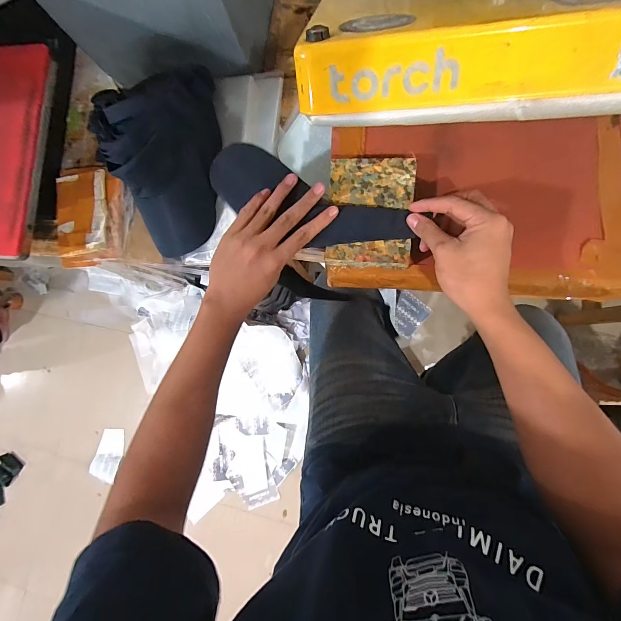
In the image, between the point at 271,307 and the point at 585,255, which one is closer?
the point at 585,255

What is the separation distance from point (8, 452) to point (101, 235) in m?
1.45

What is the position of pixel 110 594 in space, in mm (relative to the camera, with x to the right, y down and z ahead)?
(-158, 224, 258)

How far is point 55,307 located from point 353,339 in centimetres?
153.3

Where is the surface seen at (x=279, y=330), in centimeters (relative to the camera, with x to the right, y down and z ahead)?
(-12.0, 7.9, 128.5)

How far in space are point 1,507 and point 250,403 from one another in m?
1.24

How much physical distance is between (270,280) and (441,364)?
0.58 m

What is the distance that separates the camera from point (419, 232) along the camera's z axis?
387 mm

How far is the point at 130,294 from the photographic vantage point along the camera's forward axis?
1390 mm

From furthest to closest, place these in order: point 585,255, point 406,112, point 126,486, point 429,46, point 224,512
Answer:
point 224,512, point 585,255, point 126,486, point 406,112, point 429,46

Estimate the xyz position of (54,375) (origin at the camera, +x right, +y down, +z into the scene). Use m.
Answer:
(-1.160, 0.296, 1.479)

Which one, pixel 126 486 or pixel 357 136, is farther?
pixel 357 136

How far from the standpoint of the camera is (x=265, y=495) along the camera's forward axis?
1.27 meters

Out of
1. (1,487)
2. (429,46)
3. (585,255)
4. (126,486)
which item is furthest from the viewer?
(1,487)

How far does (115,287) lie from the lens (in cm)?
139.9

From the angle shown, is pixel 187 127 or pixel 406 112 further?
pixel 187 127

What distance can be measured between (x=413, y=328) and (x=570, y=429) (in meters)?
0.96

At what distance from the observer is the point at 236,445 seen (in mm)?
1300

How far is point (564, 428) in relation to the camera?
31.0cm

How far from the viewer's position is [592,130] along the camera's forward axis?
0.41 metres

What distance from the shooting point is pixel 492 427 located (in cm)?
48.0

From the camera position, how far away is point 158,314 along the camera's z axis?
4.434ft

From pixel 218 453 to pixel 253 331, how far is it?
0.50 metres
